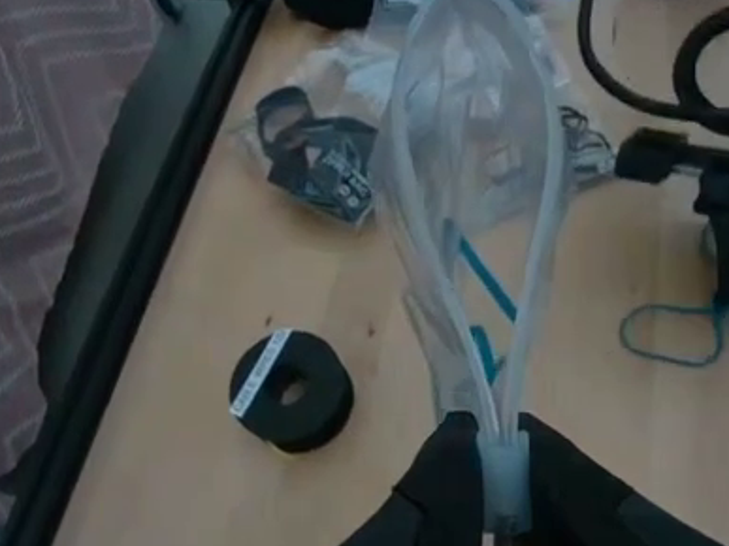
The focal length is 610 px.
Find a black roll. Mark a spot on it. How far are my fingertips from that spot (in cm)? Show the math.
Where the fingertips would meet: pixel (499, 438), depth ≈ 11.0 cm
Black roll: pixel (294, 422), depth ≈ 34.7 cm
Ahead = object depth - fingertip depth = 34.7 - 11.0 = 23.7 cm
Right of the fingertips ≈ -9.4 cm
Down from the fingertips ≈ 3.3 cm
Straight-line distance = √(ahead² + right² + down²) = √(23.7² + (-9.4)² + 3.3²) = 25.7 cm
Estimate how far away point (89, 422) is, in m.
0.384
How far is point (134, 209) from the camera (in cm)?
43.9
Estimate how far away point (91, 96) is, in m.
1.189
